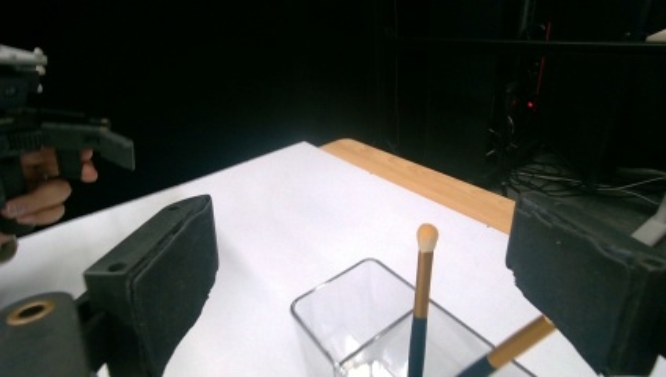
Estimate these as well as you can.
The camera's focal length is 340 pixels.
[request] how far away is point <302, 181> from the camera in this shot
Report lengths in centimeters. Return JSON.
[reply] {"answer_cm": 53}
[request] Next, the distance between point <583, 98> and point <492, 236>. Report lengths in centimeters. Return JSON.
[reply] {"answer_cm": 153}
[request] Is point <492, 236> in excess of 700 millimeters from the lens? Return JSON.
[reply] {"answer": false}
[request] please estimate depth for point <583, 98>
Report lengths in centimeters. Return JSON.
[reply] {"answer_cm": 150}
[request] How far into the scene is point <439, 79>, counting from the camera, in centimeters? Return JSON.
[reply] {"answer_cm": 161}
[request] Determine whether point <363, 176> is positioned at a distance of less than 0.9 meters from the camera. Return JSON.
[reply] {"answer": true}
